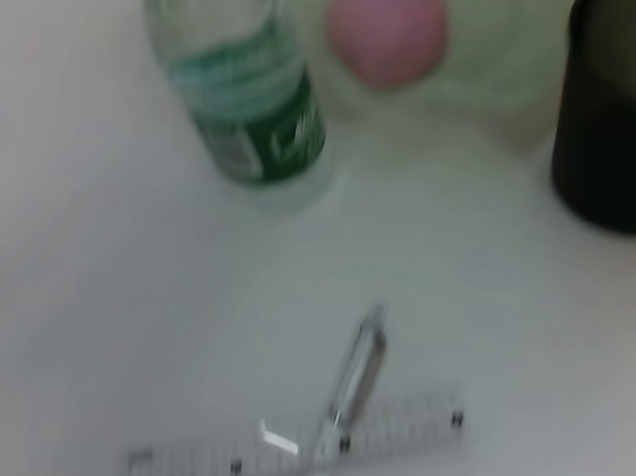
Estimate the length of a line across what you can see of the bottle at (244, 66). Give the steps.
True size ≈ 5.5 cm
Edges: (176, 88), (301, 49)
Size in pixels = √((301 - 176)² + (88 - 49)²) = 131 px
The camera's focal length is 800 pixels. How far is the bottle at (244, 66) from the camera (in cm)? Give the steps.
Depth = focal length × true size / size in pixels = 800 × 5.5 / 131 = 33.6 cm
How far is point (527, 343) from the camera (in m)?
0.368
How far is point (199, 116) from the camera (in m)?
0.346
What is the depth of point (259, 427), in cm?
35.9
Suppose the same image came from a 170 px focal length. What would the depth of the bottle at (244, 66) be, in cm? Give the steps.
Depth = focal length × true size / size in pixels = 170 × 5.5 / 131 = 7.1 cm
